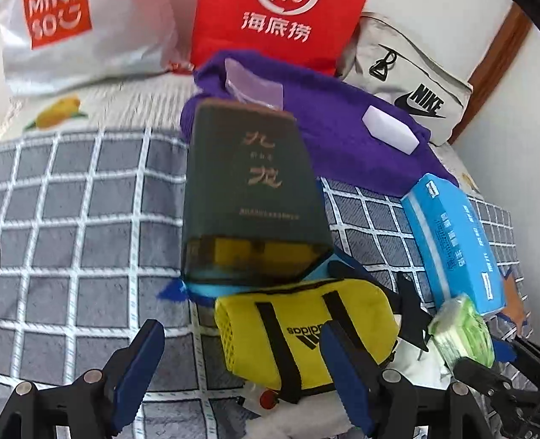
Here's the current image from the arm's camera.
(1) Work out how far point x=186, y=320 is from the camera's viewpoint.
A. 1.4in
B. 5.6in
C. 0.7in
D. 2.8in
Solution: B
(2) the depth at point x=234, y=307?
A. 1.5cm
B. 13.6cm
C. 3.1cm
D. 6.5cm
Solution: B
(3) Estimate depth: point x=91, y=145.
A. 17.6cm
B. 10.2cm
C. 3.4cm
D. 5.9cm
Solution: A
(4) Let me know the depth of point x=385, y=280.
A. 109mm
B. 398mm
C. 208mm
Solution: C
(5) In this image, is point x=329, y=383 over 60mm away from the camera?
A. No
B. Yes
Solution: B
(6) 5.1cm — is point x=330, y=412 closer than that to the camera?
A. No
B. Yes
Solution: A
